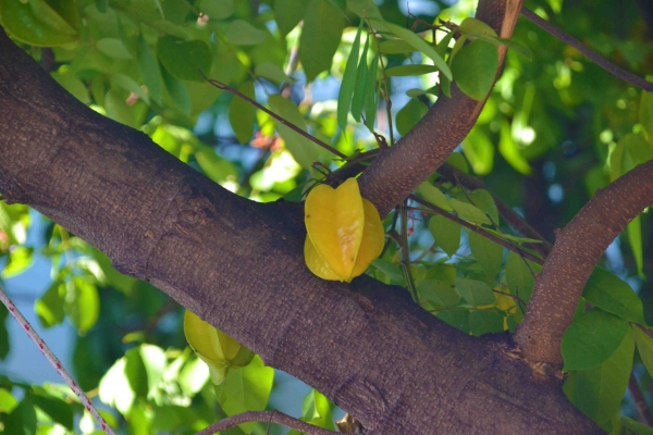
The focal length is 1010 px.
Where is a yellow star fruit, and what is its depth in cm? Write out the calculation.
Location: (341, 232)
Opposite edges: (340, 185), (343, 281)
Size in pixels = √((343 − 340)² + (281 − 185)²) = 96 px
Actual size ≈ 7.7 cm
Depth = focal length × actual size / size in pixels = 1010 × 7.7 / 96 = 81.0 cm
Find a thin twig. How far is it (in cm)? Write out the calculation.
Location: (273, 115)
Opposite edges: (199, 72), (345, 158)
Size in pixels = √((345 − 199)² + (158 − 72)²) = 169 px
Actual size ≈ 15.8 cm
Depth = focal length × actual size / size in pixels = 1010 × 15.8 / 169 = 94.4 cm
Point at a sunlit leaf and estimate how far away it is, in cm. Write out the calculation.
Location: (606, 382)
Opposite edges: (588, 415), (631, 332)
Size in pixels = √((631 − 588)² + (415 − 332)²) = 93 px
Actual size ≈ 7.8 cm
Depth = focal length × actual size / size in pixels = 1010 × 7.8 / 93 = 84.7 cm
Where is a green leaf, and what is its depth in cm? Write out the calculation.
Location: (348, 82)
Opposite edges: (341, 128), (361, 21)
Size in pixels = √((361 − 341)² + (128 − 21)²) = 109 px
Actual size ≈ 8.2 cm
Depth = focal length × actual size / size in pixels = 1010 × 8.2 / 109 = 76.0 cm
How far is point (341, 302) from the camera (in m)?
0.80
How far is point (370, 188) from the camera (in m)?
0.84
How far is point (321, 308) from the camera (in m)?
0.80
